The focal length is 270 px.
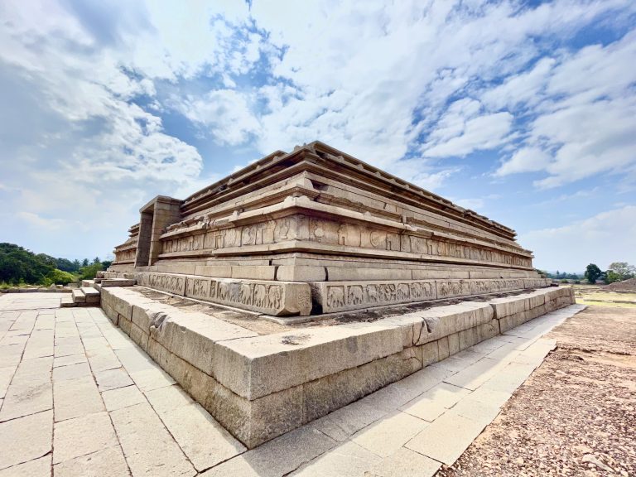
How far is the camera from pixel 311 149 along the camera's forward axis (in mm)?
4969

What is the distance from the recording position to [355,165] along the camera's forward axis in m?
5.88

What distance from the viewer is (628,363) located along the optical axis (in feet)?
12.5

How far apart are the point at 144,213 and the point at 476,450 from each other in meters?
12.3

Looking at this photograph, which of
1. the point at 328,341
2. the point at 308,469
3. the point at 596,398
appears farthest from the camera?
the point at 596,398

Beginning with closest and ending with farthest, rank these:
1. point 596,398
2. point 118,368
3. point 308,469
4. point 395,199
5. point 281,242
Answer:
point 308,469 < point 596,398 < point 118,368 < point 281,242 < point 395,199

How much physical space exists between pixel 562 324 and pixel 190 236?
10.2 meters

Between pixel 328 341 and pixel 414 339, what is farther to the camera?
pixel 414 339

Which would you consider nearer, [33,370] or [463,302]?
[33,370]

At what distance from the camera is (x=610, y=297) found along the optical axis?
18188 mm

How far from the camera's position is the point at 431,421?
2.23m

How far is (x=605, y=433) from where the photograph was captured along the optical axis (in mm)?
2102

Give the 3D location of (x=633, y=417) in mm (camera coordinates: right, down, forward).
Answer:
(2736, 1557, 2326)

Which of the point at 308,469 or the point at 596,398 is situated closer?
the point at 308,469

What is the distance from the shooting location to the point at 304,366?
82.7 inches

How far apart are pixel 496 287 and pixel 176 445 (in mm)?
10156

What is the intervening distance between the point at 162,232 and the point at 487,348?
10093 mm

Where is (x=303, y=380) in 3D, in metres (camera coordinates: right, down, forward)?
(-0.11, 1.11, 2.09)

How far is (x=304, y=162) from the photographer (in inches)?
189

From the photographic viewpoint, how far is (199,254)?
6.86 meters

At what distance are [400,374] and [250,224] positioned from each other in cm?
371

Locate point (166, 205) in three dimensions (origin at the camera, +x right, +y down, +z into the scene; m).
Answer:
(-5.61, -1.21, 9.95)

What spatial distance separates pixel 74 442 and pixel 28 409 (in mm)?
859
